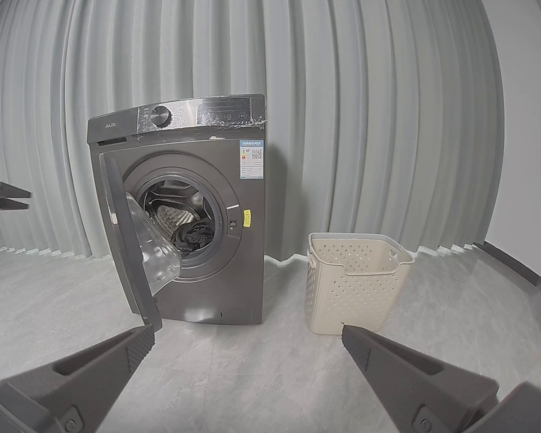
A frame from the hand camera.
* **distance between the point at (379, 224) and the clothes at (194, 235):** 118 cm
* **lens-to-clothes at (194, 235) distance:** 73 cm
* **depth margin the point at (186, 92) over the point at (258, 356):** 29 cm
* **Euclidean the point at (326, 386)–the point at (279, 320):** 34 cm
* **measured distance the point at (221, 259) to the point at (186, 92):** 91 cm
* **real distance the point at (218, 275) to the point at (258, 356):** 34 cm
